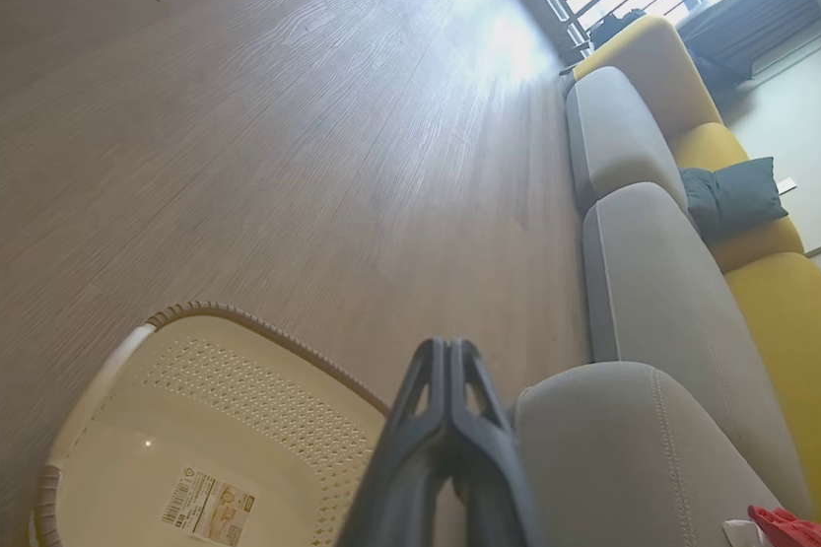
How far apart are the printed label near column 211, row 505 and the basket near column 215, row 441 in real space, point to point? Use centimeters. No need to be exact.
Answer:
I get 6 centimeters.
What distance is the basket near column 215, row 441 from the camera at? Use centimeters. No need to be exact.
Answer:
Maybe 49 centimeters.
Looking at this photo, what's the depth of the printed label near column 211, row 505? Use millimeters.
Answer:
Approximately 466 millimeters.
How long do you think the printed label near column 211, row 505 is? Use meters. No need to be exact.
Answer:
It comes to about 0.07 meters.
